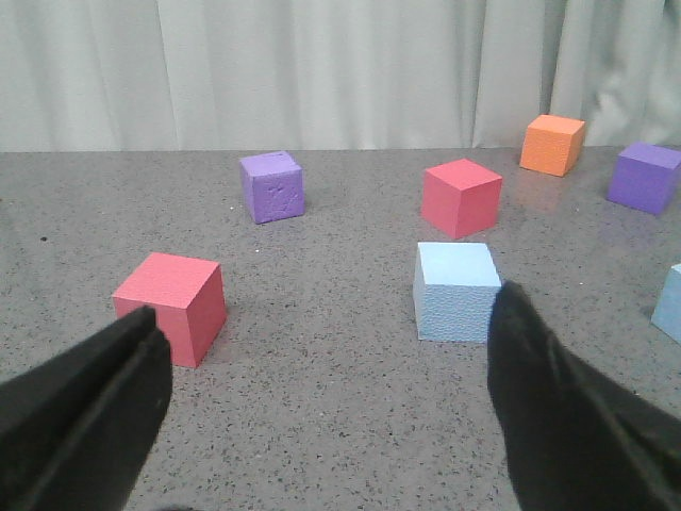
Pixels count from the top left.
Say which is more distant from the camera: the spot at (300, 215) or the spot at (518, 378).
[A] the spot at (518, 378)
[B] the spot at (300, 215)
[B]
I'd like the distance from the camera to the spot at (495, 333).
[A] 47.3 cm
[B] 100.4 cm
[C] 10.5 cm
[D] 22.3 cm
[C]
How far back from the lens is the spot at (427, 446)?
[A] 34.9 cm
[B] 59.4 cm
[A]
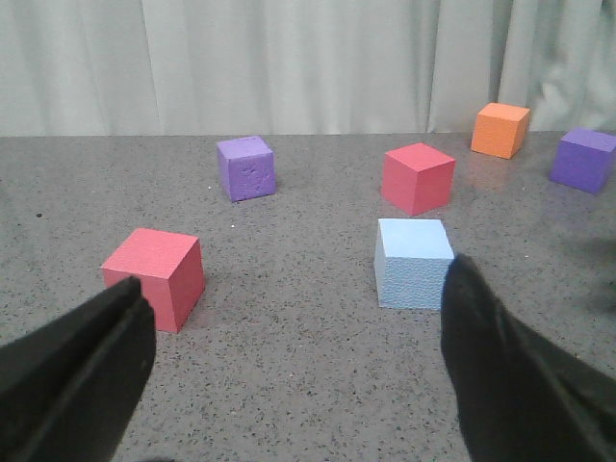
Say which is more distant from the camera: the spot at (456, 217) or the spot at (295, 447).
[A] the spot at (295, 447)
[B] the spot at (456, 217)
[B]
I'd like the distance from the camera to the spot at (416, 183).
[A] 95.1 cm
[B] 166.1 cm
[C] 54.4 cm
[C]
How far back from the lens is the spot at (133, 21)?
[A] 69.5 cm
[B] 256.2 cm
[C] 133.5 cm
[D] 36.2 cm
[A]
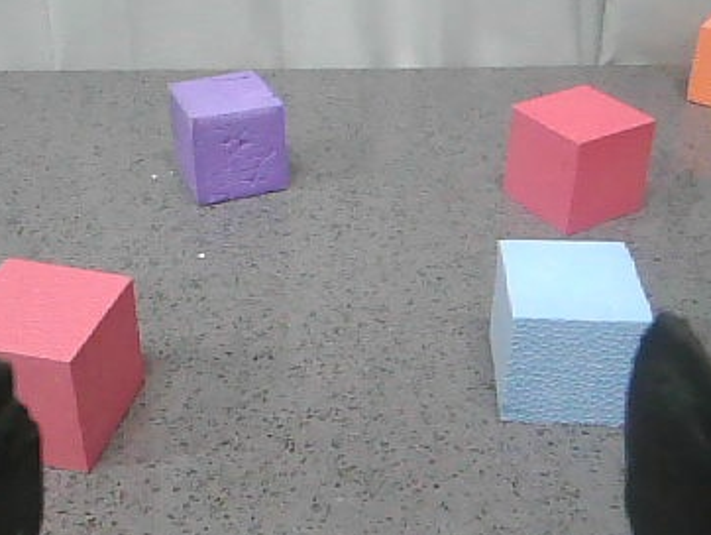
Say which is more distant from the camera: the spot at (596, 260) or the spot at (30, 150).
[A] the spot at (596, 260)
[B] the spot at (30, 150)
[B]
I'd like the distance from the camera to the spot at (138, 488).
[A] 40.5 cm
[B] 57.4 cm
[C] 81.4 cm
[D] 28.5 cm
[A]
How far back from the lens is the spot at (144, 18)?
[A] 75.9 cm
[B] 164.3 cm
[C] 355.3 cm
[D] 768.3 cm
[A]
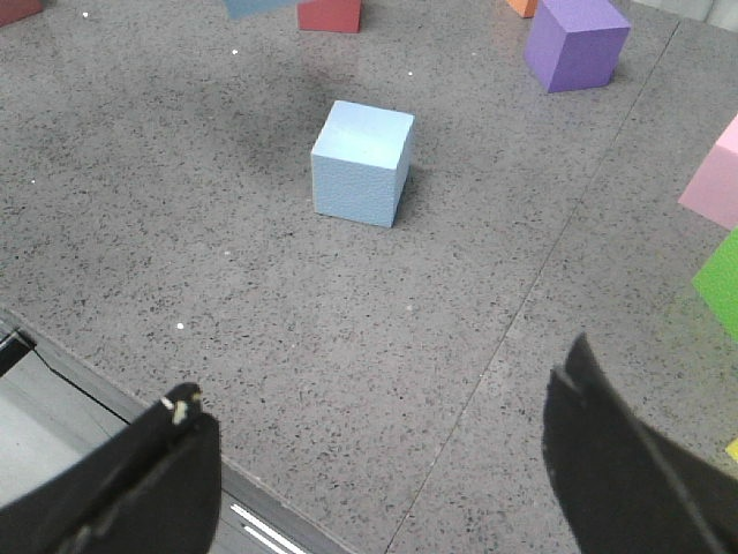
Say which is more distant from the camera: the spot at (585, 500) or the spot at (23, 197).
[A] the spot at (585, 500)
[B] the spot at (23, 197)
[B]
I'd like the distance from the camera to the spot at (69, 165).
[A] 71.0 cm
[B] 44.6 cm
[B]
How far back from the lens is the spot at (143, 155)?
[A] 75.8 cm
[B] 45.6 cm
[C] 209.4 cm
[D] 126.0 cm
[B]
